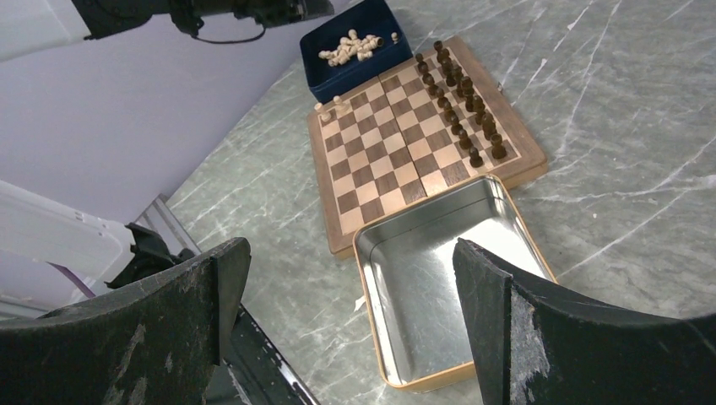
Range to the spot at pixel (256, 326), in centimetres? Around 50.1 centimetres.
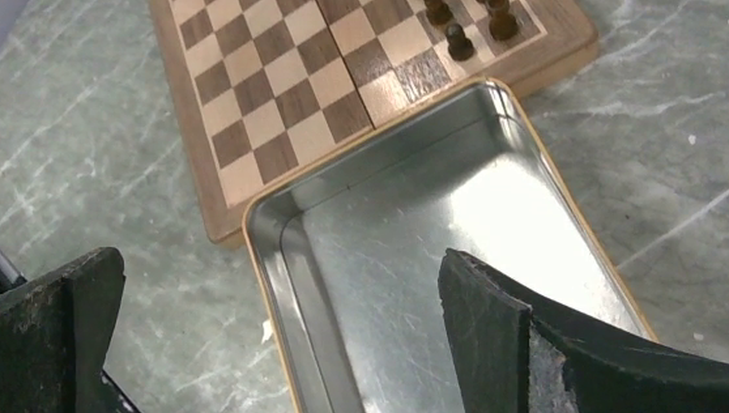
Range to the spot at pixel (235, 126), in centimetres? Around 42.3 centimetres.
